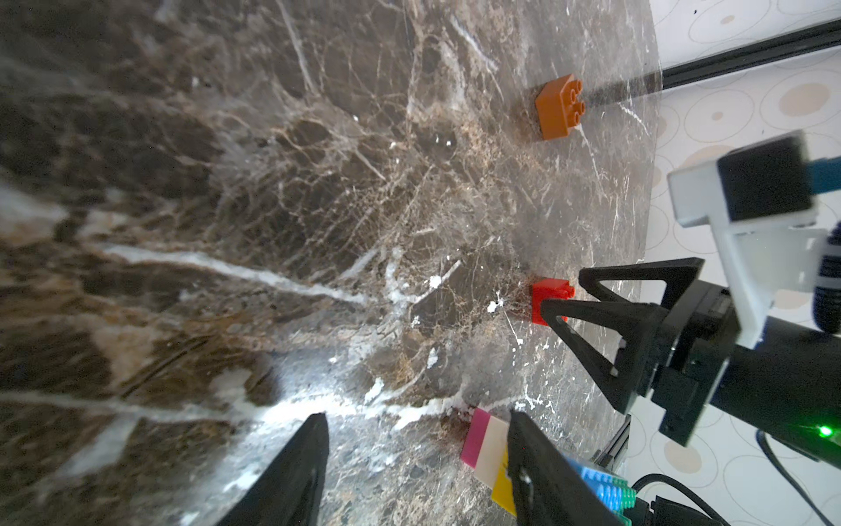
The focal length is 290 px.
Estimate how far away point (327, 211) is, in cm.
11.2
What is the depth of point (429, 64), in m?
0.14
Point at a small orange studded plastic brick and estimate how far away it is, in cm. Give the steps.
Pixel: (559, 104)
Opposite edges: (537, 112), (583, 102)
Apparent span = sqrt((583 - 537)^2 + (112 - 102)^2) = 47 px
True span: about 3.8 cm
Distance = focal length * true span / apparent span = 290 * 3.8 / 47 = 23.4 cm
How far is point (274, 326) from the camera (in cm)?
10.1
